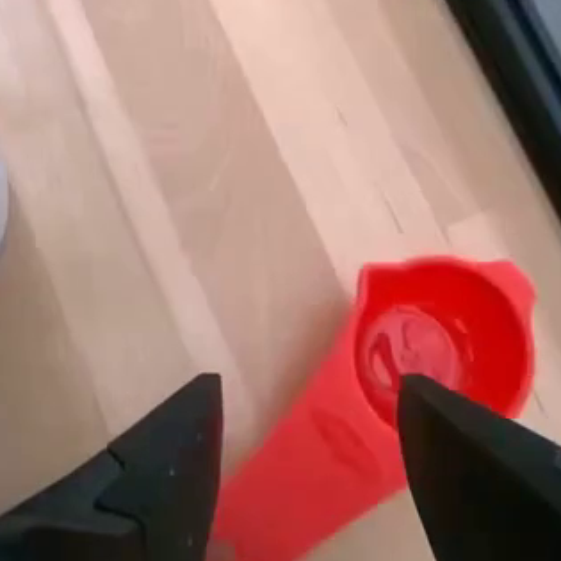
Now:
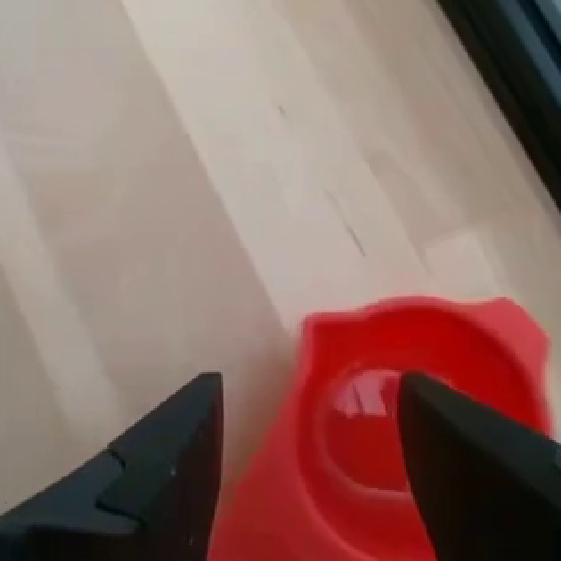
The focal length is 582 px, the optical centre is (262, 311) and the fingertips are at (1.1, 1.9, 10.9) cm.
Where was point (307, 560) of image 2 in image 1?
[362, 437]
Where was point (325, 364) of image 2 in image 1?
[375, 301]
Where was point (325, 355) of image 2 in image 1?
[375, 294]
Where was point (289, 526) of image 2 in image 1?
[350, 414]
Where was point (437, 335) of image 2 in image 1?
[456, 285]
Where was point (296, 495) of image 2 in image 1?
[356, 393]
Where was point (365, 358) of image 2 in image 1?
[405, 299]
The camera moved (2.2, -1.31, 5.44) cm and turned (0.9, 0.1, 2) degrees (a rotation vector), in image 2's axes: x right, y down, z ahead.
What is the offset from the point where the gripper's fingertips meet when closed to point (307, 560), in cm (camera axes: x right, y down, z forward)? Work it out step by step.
Same point in image 1: (362, 437)
Lens distortion: small
Corrected for the turn = (362, 437) rotated by (-0.9, -0.1, -2) degrees = (366, 443)
Disparity in y = 443 − 560 = -117 px
Pixels from centre = 443 − 311 = 132 px
Depth = (focal length × move down − pixels from centre × move ahead) ÷ disparity = (582 × (-1.31) − 132 × 5.44) ÷ (-117) = (-762.42 − 718.08) ÷ (-117) = -1480.5 ÷ (-117) = 12.7 cm
Right of the camera = (x − centre x) × depth ÷ focal length = (307 − 262) × 12.7 ÷ 582 = 1.0 cm
Down from the camera = (y − centre y) × depth ÷ focal length = (560 − 311) × 12.7 ÷ 582 = 5.4 cm
Offset = (right, down, depth) − fingertips = (1.0, 5.4, 12.7) − (1.1, 1.9, 10.9) = (-0.1, 3.5, 1.8) cm
If I closed now, would that point be between the fingertips? no
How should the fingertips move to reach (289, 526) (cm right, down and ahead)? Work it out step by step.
Same point in image 1: (350, 414)
Lens distortion: small
Corrected for the turn = (350, 414) rotated by (-0.9, -0.1, -2) degrees = (353, 420)
Disparity in y = 420 − 526 = -106 px
Pixels from centre = 420 − 311 = 109 px
Depth = (focal length × move down − pixels from centre × move ahead) ÷ disparity = (582 × (-1.31) − 109 × 5.44) ÷ (-106) = (-762.42 − 592.96) ÷ (-106) = -1355.38 ÷ (-106) = 12.8 cm
Right of the camera = (x − centre x) × depth ÷ focal length = (289 − 262) × 12.8 ÷ 582 = 0.6 cm
Down from the camera = (y − centre y) × depth ÷ focal length = (526 − 311) × 12.8 ÷ 582 = 4.7 cm
Offset = (right, down, depth) − fingertips = (0.6, 4.7, 12.8) − (1.1, 1.9, 10.9) = (-0.5, 2.8, 1.9) cm
If I closed now, would that point be between the fingertips? no
